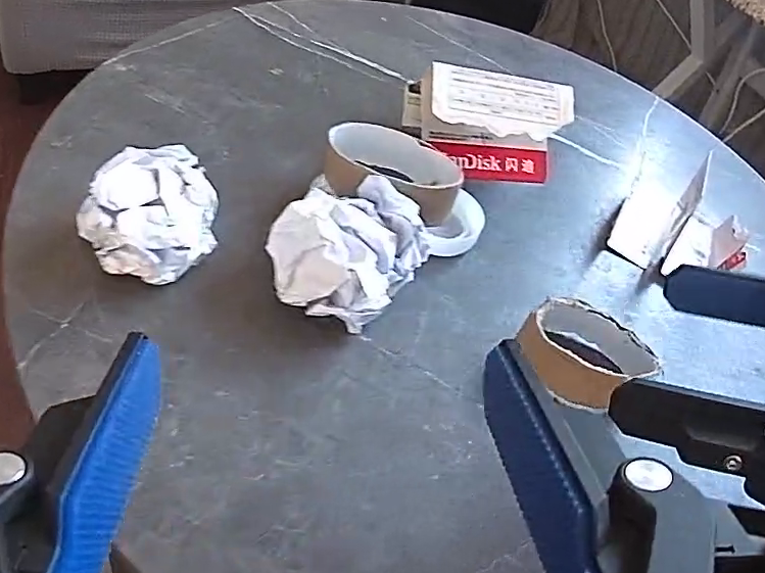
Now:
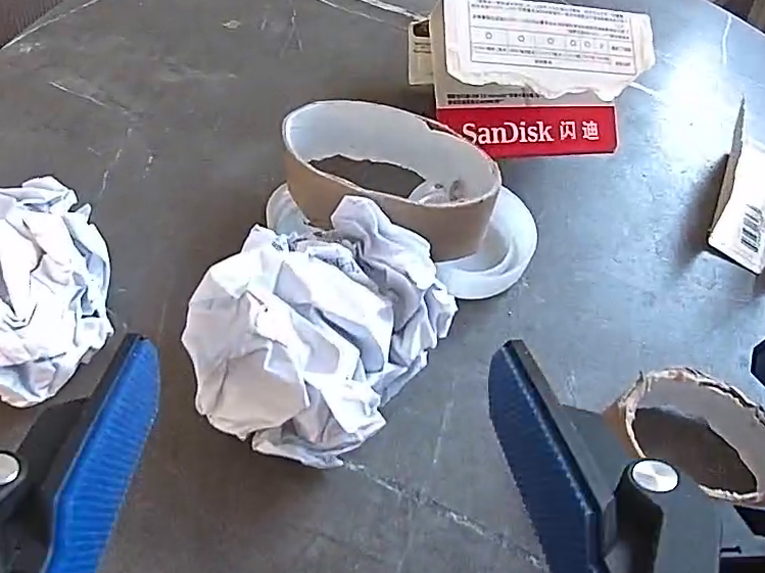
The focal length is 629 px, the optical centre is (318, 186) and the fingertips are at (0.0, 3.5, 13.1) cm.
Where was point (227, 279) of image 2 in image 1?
[301, 209]
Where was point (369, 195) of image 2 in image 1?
[383, 176]
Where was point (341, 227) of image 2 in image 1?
[364, 194]
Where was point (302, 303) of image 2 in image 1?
[345, 226]
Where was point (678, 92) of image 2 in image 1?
[602, 150]
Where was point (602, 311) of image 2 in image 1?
[525, 275]
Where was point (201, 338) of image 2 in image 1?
[281, 245]
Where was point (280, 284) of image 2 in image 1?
[333, 214]
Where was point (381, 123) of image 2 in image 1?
[389, 139]
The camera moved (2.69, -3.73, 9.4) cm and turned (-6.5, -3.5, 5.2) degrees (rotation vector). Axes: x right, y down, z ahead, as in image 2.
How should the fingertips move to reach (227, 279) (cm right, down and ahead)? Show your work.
In image 1: (301, 209)
Lens distortion: small
Corrected for the turn = (301, 209) rotated by (6.5, 3.5, -5.2) degrees = (338, 137)
Parallax in y = 137 - 279 = -142 px
Pixels from centre = 137 - 186 = -49 px
Depth = (focal length × move down - pixels from centre × move ahead) / parallax = (629 × (-3.73) - (-49) × 9.4) / (-142) = (-2346.17 - (-460.6)) / (-142) = -1885.57 / (-142) = 13.3 cm
Right of the camera = (x - centre x) × depth / focal length = (227 - 318) × 13.3 / 629 = -1.9 cm
Down from the camera = (y - centre y) × depth / focal length = (279 - 186) × 13.3 / 629 = 2.0 cm
Offset = (right, down, depth) - fingertips = (-1.9, 2.0, 13.3) - (0.0, 3.5, 13.1) = (-1.9, -1.5, 0.2) cm
If I closed now, would that point be between the fingertips? maybe
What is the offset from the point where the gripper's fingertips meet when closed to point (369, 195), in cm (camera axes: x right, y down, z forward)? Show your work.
In image 1: (383, 176)
Lens distortion: small
Corrected for the turn = (383, 176) rotated by (6.5, 3.5, -5.2) degrees = (418, 96)
Parallax in y = 96 - 195 = -99 px
Pixels from centre = 96 - 186 = -90 px
Depth = (focal length × move down - pixels from centre × move ahead) / parallax = (629 × (-3.73) - (-90) × 9.4) / (-99) = (-2346.17 - (-846)) / (-99) = -1500.17 / (-99) = 15.2 cm
Right of the camera = (x - centre x) × depth / focal length = (369 - 318) × 15.2 / 629 = 1.2 cm
Down from the camera = (y - centre y) × depth / focal length = (195 - 186) × 15.2 / 629 = 0.2 cm
Offset = (right, down, depth) - fingertips = (1.2, 0.2, 15.2) - (0.0, 3.5, 13.1) = (1.2, -3.3, 2.1) cm
If I closed now, would that point be between the fingertips? no
